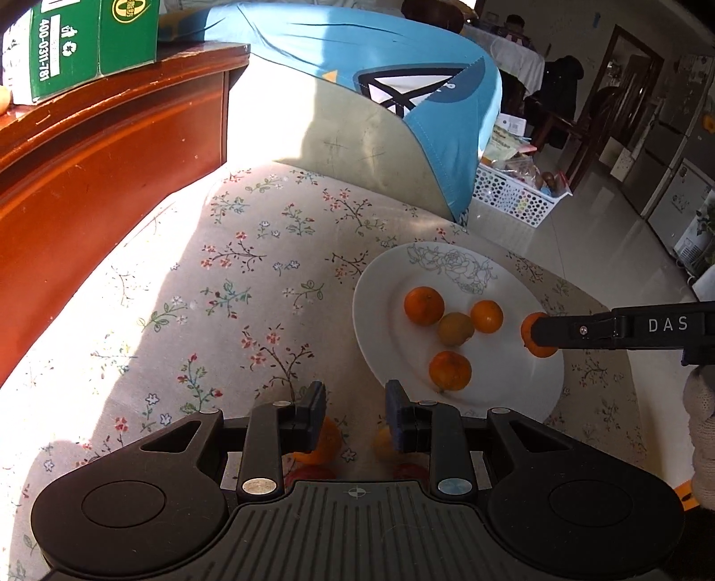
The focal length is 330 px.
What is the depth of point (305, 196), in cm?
35.7
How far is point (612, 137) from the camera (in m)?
2.53
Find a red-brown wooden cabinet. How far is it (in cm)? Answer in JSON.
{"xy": [90, 179], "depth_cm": 19.8}
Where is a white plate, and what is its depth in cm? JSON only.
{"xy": [393, 313], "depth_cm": 27.0}
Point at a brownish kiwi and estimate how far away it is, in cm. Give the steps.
Position in the image: (455, 330)
Edges: (438, 337), (471, 321)
Apparent span = sqrt((471 - 438)^2 + (337 - 321)^2) = 37 px
Actual span: about 2.9 cm
Depth = focal length * actual span / apparent span = 330 * 2.9 / 37 = 25.9 cm
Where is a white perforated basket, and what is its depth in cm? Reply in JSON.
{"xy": [514, 197], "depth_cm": 111.1}
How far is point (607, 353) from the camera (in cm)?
31.1
